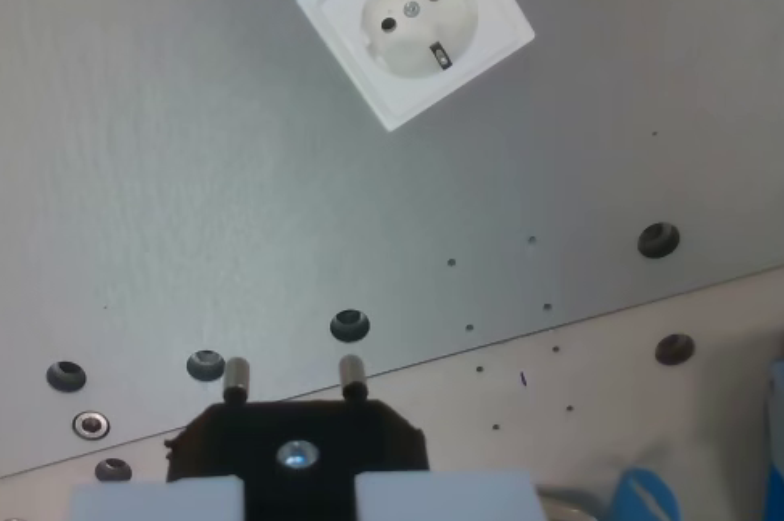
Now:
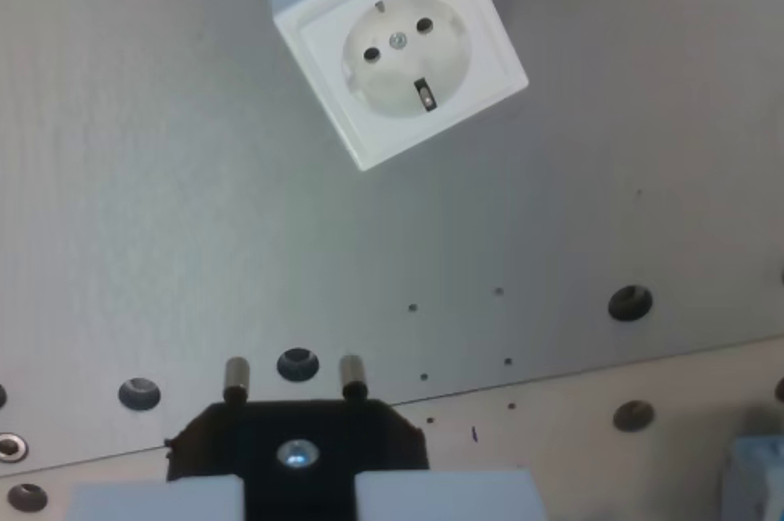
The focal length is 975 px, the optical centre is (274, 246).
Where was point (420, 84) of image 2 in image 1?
[436, 47]
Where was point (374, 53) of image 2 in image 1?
[390, 23]
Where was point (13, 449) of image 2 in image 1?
[96, 426]
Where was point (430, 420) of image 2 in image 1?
[479, 369]
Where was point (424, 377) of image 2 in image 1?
[469, 327]
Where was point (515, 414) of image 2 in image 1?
[560, 356]
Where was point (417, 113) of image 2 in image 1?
[434, 72]
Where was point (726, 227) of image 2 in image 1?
[742, 158]
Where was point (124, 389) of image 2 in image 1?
[191, 362]
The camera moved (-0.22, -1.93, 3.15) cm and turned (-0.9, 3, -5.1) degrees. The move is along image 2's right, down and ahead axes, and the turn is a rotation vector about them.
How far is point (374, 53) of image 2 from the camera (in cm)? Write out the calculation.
Match in image 1: (390, 23)
Lens distortion: small
Without the rotation = (390, 23) rotated by (0.9, -3, 5.1) degrees = (359, 17)
Parallax in y = 17 - 53 = -36 px
Pixels from centre = 17 - 246 = -229 px
Depth = (focal length · move down - pixels from centre · move ahead) / parallax = (975 · (-1.93) - (-229) · 3.15) / (-36) = (-1881.75 - (-721.35)) / (-36) = -1160.4 / (-36) = 32.2 cm
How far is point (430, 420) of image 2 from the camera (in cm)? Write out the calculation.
Match in image 1: (479, 369)
Lens distortion: small
Without the rotation = (479, 369) rotated by (0.9, -3, 5.1) degrees = (415, 368)
Parallax in y = 368 - 420 = -52 px
Pixels from centre = 368 - 246 = 122 px
Depth = (focal length · move down - pixels from centre · move ahead) / parallax = (975 · (-1.93) - 122 · 3.15) / (-52) = (-1881.75 - 384.3) / (-52) = -2266.05 / (-52) = 43.6 cm
